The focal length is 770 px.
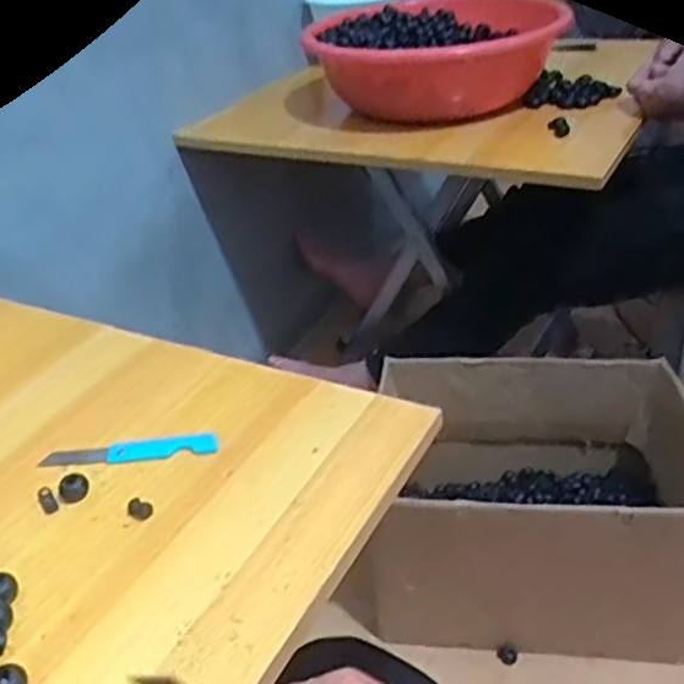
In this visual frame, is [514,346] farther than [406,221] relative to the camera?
Yes

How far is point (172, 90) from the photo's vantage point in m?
1.048

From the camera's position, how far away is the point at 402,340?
127.7 cm

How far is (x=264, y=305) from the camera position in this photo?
1.349m

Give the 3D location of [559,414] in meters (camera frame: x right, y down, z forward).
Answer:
(0.290, 0.097, 1.031)

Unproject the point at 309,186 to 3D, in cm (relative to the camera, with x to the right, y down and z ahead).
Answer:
(-5.3, -25.2, 124.3)

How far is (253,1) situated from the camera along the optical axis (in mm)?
1125

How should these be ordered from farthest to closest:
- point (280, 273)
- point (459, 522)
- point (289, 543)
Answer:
1. point (280, 273)
2. point (459, 522)
3. point (289, 543)

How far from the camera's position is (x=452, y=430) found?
3.667ft

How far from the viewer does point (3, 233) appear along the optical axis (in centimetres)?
89.5

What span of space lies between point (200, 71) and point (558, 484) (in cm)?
76.1

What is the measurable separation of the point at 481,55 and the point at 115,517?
71.5 centimetres

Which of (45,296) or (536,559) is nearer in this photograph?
(536,559)

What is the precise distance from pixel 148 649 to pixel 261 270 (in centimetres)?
98.1

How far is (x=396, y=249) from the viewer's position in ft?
3.963

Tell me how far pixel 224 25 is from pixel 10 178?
1.306ft

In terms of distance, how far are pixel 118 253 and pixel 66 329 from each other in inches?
16.71

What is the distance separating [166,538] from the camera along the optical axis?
0.437 meters

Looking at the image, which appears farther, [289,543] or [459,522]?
[459,522]

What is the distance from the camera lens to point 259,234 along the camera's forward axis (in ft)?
4.286

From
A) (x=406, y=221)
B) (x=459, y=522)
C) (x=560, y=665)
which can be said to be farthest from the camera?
(x=406, y=221)

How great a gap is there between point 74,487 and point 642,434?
2.476 ft

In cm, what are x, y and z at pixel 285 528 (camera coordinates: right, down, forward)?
(-3.2, 10.6, 43.6)
